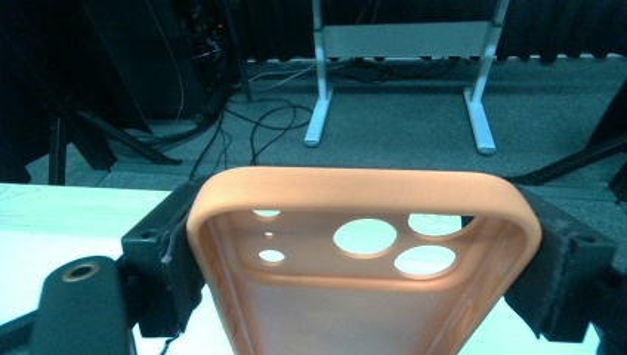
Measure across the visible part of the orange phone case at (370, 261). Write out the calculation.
True size ≈ 7.4 cm
Edge pixels: (197, 261), (528, 261)
Size in the image = 528 - 197 = 331 px
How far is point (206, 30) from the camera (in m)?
1.726
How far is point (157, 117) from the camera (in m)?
1.595
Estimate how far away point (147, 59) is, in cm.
133.6
